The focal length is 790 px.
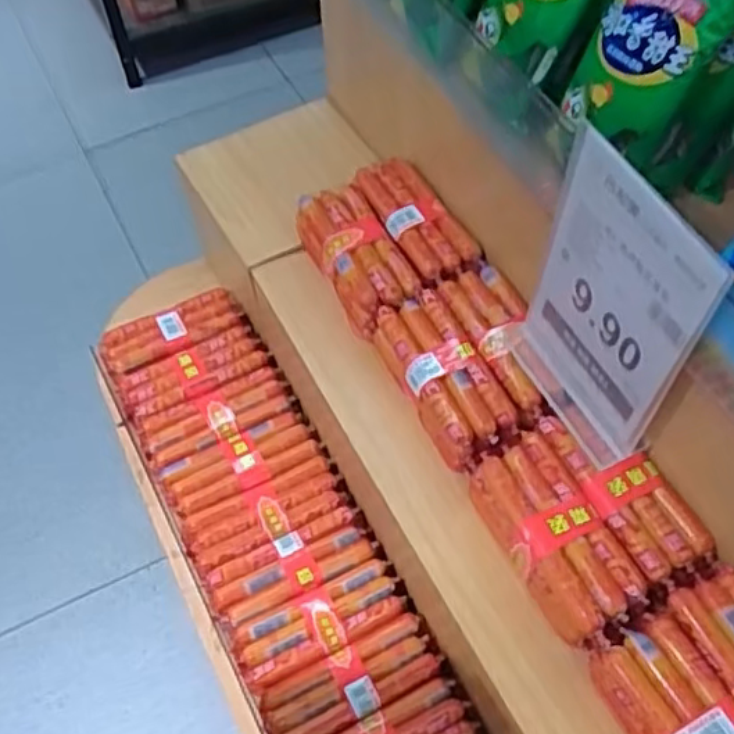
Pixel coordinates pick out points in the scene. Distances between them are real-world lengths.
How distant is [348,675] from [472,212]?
477 mm

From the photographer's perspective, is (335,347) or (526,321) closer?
(526,321)

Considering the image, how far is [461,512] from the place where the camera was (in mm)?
697

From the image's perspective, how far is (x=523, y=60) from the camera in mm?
646

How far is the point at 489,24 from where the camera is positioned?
666 mm

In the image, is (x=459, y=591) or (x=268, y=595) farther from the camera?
(x=268, y=595)

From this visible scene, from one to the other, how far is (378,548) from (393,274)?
0.276 meters

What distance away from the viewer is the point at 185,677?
1.517m

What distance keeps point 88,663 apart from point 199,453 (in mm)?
939

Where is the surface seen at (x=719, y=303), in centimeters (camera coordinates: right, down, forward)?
(21.0, -3.5, 47.8)

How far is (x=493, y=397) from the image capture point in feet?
2.228

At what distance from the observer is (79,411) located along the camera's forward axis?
2.107m

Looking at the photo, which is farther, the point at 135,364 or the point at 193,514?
the point at 135,364

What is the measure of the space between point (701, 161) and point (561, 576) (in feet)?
1.060

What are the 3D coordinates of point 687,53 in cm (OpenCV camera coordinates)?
(20.0, -19.3, 51.5)

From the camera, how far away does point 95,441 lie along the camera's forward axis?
6.658ft

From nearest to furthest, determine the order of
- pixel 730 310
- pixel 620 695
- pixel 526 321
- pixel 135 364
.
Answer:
pixel 730 310 → pixel 620 695 → pixel 526 321 → pixel 135 364

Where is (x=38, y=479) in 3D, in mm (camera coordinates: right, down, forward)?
(-810, 286, 1923)

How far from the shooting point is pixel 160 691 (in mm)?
1513

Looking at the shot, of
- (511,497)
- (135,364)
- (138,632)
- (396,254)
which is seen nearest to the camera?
(511,497)

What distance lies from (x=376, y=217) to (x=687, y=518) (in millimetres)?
419

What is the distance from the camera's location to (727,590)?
0.580m

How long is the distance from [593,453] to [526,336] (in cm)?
12.1
